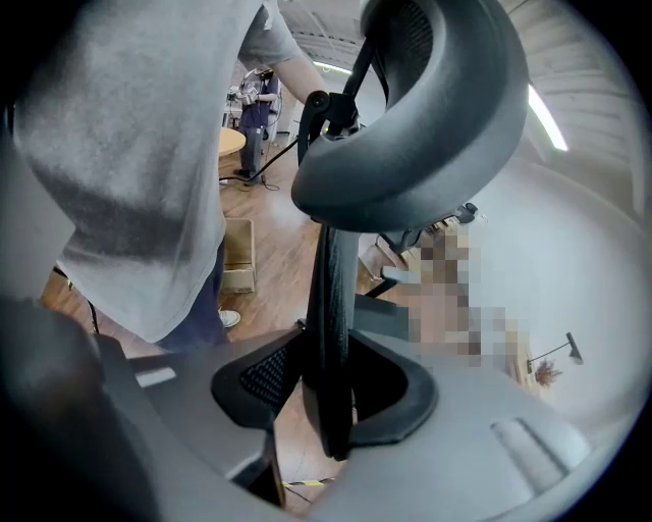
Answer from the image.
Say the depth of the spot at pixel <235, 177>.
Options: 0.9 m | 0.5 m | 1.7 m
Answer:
1.7 m
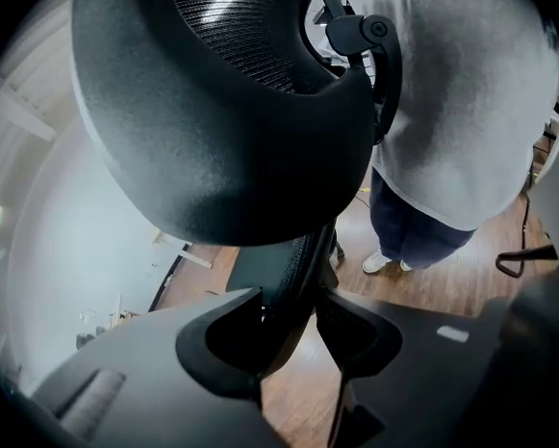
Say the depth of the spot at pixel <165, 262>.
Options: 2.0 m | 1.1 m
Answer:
2.0 m
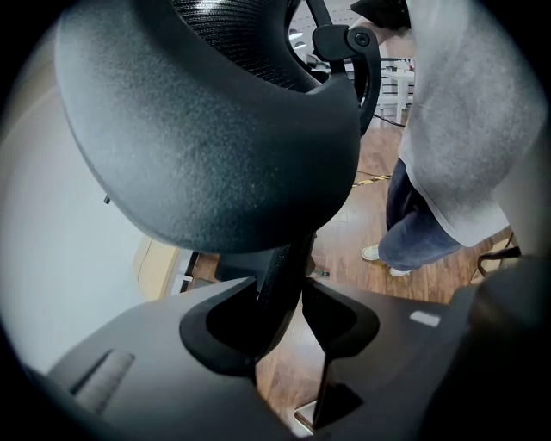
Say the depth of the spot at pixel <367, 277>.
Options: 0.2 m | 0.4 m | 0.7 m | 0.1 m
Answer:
0.7 m
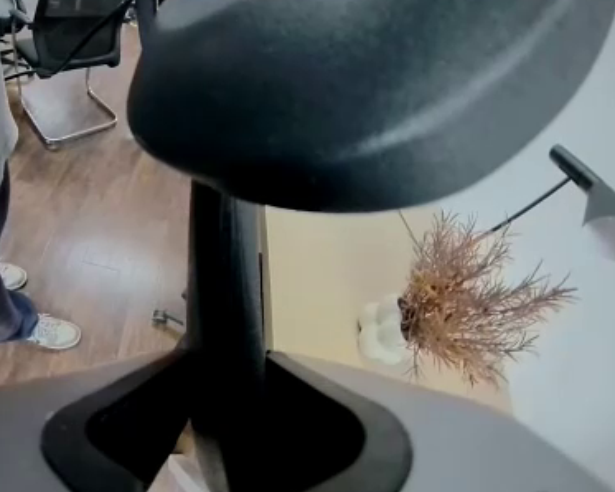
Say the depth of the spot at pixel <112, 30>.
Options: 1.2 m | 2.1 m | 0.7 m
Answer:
0.7 m
